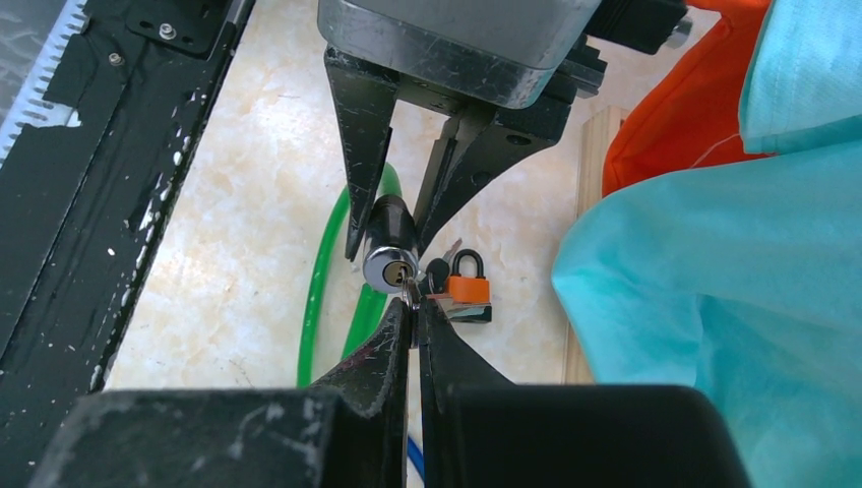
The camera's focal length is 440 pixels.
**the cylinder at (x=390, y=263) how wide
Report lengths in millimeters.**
Somewhere near 19mm.

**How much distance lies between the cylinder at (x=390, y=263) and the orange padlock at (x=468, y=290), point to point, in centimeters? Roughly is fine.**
Just about 27cm.

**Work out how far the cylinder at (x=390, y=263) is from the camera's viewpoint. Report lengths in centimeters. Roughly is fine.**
Approximately 16cm.

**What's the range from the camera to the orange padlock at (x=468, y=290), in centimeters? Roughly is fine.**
Maybe 42cm.

